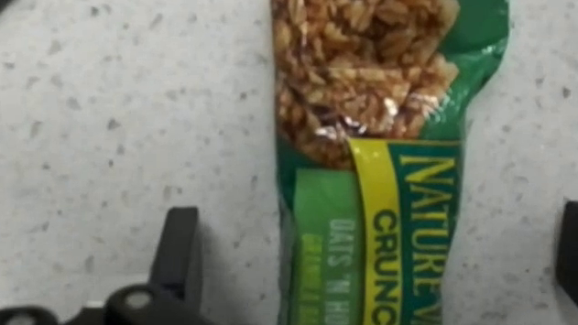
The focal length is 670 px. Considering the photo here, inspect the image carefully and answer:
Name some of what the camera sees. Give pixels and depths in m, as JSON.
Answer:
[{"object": "green packet", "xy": [371, 135], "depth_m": 0.140}]

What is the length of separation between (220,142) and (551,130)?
7.9 cm

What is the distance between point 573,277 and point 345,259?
0.181 feet

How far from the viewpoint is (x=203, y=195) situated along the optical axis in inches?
6.53

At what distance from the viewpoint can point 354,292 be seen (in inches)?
5.69

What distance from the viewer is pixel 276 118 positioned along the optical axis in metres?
0.144

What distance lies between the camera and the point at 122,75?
15.9 cm

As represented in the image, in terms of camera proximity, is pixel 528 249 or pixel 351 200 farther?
pixel 528 249

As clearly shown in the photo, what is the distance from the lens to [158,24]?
0.513 feet

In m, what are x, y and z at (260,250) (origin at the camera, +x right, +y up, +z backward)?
(-0.007, -0.022, -0.169)

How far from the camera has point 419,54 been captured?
144 mm

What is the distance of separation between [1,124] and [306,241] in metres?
0.082

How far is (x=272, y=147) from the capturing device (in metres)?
0.163

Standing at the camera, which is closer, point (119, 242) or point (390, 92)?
point (390, 92)

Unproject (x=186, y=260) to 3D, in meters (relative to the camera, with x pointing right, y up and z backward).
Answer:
(-0.021, -0.020, -0.133)

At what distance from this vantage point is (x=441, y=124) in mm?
141

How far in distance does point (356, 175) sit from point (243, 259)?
4.5 cm

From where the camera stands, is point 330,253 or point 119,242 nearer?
point 330,253
